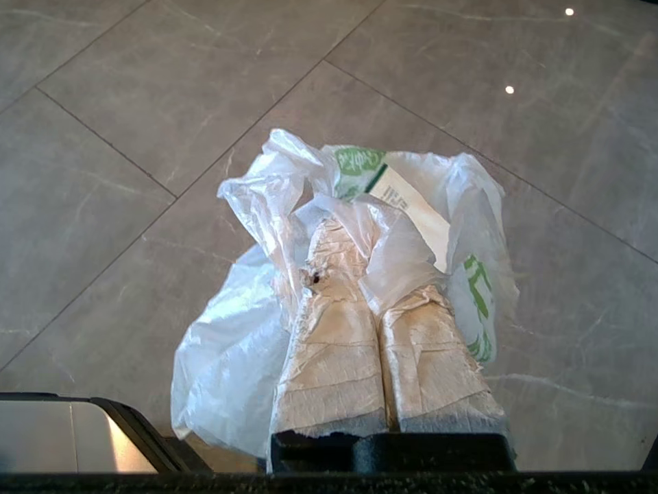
Note to self: check how much farther point (646, 71) is from the camera than point (533, 344). Answer in a sentence.
Point (646, 71) is 22.0 centimetres farther back.
What's the camera depth reading for point (139, 241)? Answer in a sentence.
That's 76.2 centimetres.
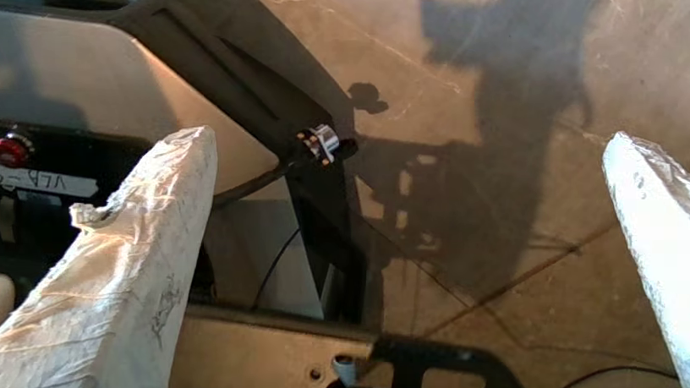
Note to self: check how much farther point (473, 105) is from the camera than point (330, 197). Answer in a sentence.
Point (473, 105) is 15.0 centimetres farther back.
What's the camera depth reading for point (72, 51)? Answer in a sentence.
That's 39.7 centimetres.
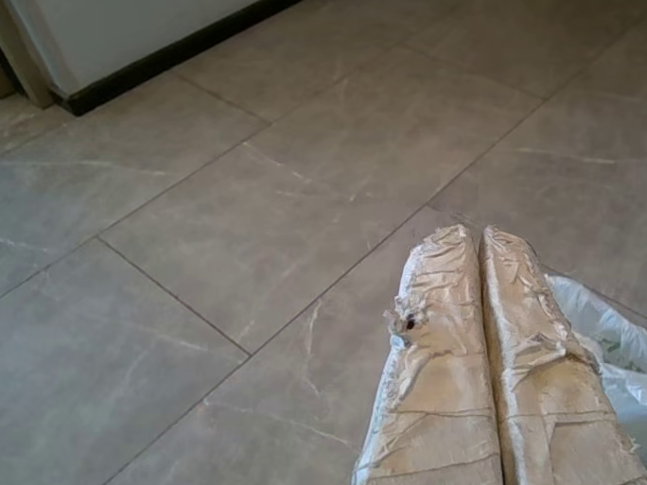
What's the camera depth reading for point (246, 34)? Answer in a sentence.
That's 164.3 centimetres.
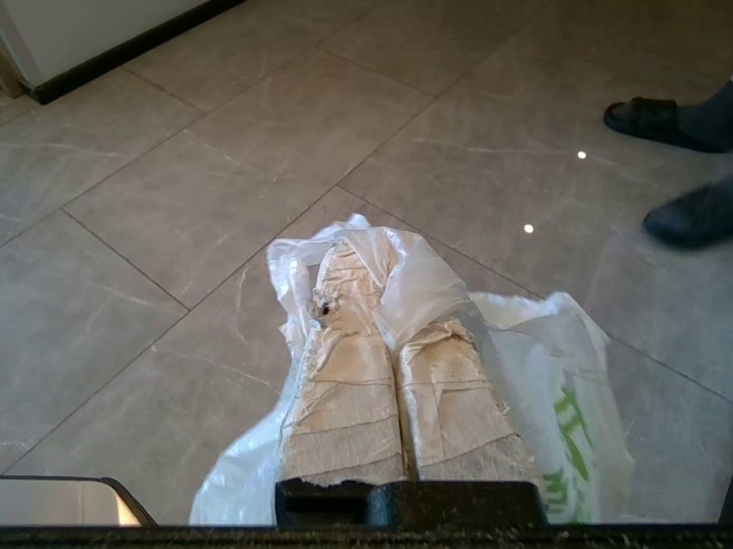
What's the camera depth reading for point (272, 65)? Answer in a sentence.
That's 136.2 centimetres.
